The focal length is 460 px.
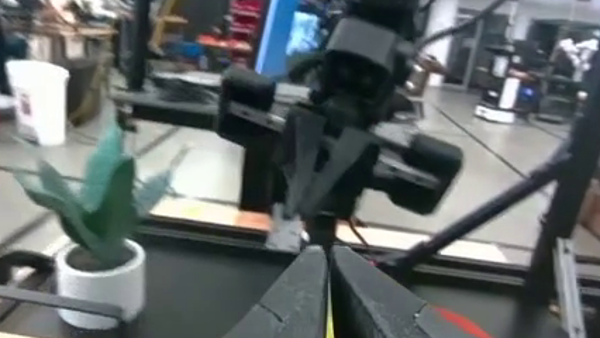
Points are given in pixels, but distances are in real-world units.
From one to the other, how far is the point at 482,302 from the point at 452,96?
4676 mm

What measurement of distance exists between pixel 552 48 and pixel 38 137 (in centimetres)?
492.6

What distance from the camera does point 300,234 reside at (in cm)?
78.8

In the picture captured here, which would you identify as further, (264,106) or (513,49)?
(513,49)

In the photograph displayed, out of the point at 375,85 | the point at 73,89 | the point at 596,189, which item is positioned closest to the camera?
the point at 375,85

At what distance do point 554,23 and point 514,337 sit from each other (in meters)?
4.929

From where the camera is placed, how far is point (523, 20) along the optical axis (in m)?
4.710

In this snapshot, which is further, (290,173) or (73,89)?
(73,89)

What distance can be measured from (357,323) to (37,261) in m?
0.633

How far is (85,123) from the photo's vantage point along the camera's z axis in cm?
431.2

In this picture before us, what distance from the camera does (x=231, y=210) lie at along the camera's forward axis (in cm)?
88.9

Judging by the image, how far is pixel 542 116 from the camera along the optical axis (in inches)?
194.81

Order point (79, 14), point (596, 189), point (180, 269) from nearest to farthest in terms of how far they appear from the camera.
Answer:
point (180, 269) → point (596, 189) → point (79, 14)

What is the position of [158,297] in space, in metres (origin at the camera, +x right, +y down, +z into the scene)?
(-0.190, 0.172, 0.597)

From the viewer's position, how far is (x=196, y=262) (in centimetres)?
69.7

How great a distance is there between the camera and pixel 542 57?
15.709ft

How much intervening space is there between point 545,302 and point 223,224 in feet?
1.801

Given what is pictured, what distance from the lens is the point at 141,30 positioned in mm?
1160

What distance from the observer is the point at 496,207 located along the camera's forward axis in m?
0.716

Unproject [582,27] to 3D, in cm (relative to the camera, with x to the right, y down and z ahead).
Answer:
(280.8, -140.6, 464.0)

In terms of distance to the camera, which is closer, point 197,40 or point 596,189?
point 596,189

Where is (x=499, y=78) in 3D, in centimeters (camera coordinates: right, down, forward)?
(210.4, -95.7, 490.8)

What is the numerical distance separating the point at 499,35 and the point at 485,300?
186.04 inches
